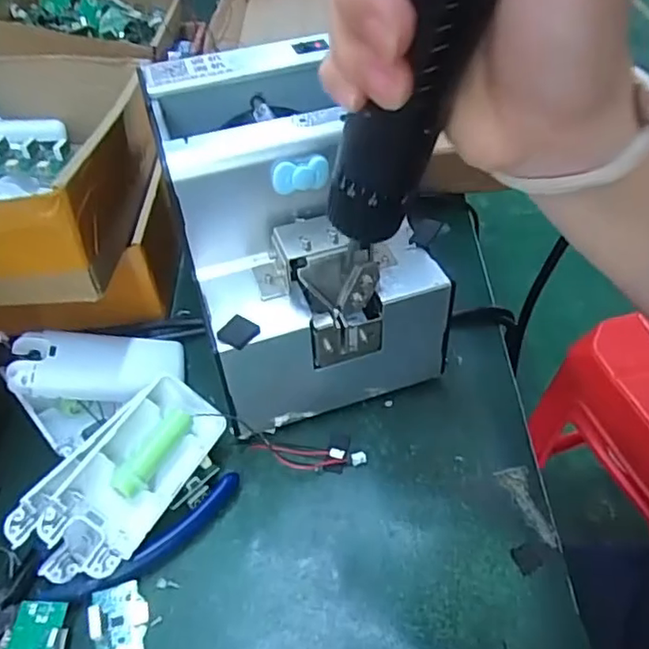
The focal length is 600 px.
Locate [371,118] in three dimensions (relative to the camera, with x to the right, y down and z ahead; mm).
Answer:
(16, -71, 203)

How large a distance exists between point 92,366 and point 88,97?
223mm

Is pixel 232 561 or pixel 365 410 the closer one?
pixel 232 561

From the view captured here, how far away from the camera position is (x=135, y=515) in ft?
0.97

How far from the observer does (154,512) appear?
29.8 centimetres

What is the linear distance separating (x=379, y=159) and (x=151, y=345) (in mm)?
213

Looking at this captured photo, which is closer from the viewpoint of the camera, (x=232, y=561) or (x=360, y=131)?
(x=360, y=131)

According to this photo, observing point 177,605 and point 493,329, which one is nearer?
point 177,605

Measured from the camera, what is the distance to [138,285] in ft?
1.27

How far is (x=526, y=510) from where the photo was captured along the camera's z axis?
30.4cm

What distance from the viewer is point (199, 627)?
0.908 feet

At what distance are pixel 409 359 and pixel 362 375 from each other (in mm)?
29

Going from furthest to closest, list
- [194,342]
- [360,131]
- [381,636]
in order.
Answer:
[194,342] > [381,636] > [360,131]

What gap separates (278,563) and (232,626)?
0.03 m

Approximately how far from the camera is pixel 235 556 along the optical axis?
29.8 cm

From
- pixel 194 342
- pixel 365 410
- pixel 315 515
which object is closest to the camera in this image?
pixel 315 515

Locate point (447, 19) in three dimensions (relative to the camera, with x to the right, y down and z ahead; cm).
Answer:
(3.6, -8.9, 17.0)

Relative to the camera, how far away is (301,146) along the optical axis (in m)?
0.29

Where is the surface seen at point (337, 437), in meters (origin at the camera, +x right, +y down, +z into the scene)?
(0.007, 0.062, 0.336)

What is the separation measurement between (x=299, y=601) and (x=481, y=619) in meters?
0.08

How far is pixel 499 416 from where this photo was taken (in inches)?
13.55

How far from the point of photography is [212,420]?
321 mm

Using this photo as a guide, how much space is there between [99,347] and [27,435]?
61 mm
